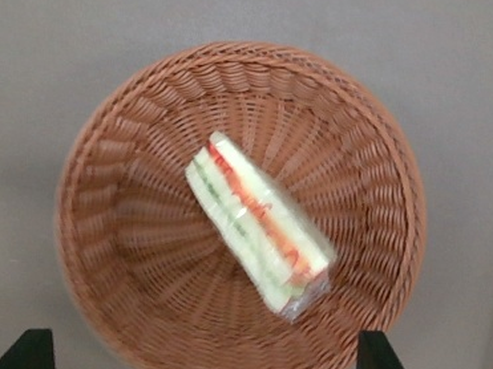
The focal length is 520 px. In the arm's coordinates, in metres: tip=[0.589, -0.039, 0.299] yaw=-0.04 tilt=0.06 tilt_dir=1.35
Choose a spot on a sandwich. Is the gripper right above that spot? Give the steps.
Sandwich: at (257, 223)
Spot straight below the gripper: (226, 213)
Offset right in the image ≈ 0.022 m
Offset up in the image ≈ -0.004 m
Image right, in the arm's axes = (cos(yaw), sin(yaw)) = (cos(-0.04), sin(-0.04)) = (0.999, -0.040)
Image up, in the arm's axes = (-sin(yaw), cos(yaw)) = (0.040, 0.999)
Move = offset right × image right + offset up × image up = 0.022 × (0.999, -0.040) + (-0.004) × (0.040, 0.999) = (0.022, -0.005) m
Goal = tip + move = (0.589, -0.039) + (0.022, -0.005) = (0.611, -0.044) m
Distance to move = √(0.022² + (-0.005)²) = 0.023 m
Lined up (within 0.02 m)? 0.023 ≥ 0.02, so no
